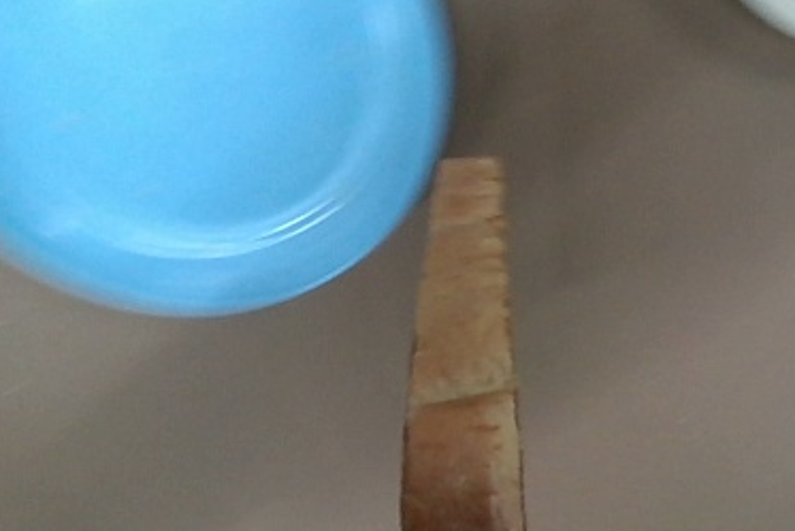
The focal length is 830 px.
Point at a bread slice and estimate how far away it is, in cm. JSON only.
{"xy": [465, 485], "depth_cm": 11.7}
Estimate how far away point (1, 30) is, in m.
0.299
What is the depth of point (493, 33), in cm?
33.6
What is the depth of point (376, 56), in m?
0.323
